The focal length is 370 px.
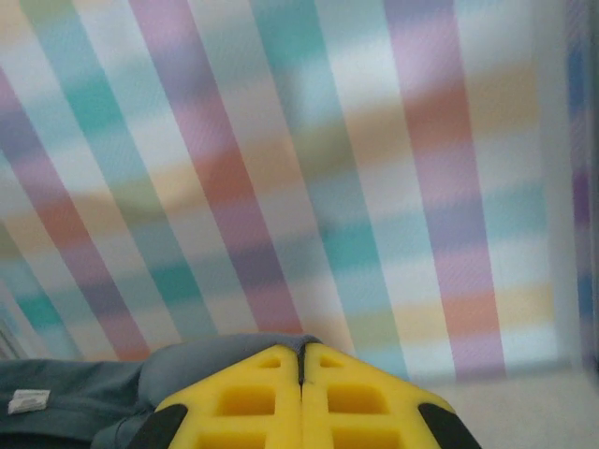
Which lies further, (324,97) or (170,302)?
(170,302)

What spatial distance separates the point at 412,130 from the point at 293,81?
192mm

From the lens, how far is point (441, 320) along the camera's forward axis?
25.90 inches

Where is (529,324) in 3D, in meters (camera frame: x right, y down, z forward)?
(0.408, 0.172, 0.635)

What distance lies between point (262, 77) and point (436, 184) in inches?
12.38

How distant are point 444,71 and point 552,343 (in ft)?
1.66

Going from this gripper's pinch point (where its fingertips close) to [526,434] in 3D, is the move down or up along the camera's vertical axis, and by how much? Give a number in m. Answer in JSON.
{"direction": "down", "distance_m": 0.279}

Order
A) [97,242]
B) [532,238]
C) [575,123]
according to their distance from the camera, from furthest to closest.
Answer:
1. [97,242]
2. [532,238]
3. [575,123]

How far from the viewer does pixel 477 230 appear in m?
0.59

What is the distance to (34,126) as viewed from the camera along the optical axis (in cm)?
64.1

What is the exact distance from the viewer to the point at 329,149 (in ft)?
1.89

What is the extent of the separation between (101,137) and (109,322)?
1.301 feet

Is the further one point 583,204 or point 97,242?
point 97,242

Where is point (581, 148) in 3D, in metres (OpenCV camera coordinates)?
(0.412, -0.112, 0.523)

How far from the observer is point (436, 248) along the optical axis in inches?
24.05

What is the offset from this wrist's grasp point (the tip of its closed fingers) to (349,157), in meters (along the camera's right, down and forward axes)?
(0.084, -0.142, 0.485)

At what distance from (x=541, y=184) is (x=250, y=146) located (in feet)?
1.48

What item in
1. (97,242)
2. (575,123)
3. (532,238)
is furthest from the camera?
(97,242)

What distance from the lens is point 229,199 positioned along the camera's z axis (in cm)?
63.6

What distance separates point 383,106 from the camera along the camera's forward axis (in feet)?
1.78

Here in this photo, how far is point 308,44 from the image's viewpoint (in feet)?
1.73

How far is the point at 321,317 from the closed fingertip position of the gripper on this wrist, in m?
0.62

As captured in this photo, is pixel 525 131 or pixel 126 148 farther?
pixel 126 148

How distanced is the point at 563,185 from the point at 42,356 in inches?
43.71

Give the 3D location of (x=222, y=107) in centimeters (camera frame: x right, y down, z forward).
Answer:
(-11.5, -18.7, 57.8)

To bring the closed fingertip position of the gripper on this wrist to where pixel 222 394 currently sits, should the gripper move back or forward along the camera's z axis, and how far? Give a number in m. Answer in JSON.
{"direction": "back", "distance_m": 0.021}

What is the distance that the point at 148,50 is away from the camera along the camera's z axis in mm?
562
